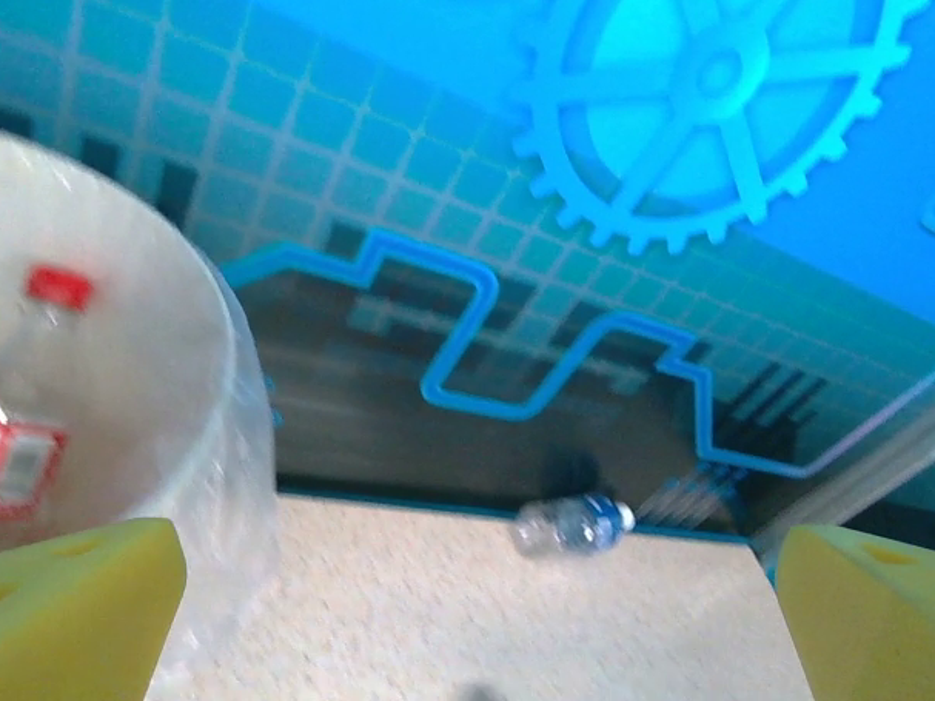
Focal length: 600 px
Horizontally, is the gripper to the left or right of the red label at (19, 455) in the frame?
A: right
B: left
A
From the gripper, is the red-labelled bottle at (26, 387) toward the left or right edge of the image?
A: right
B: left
B
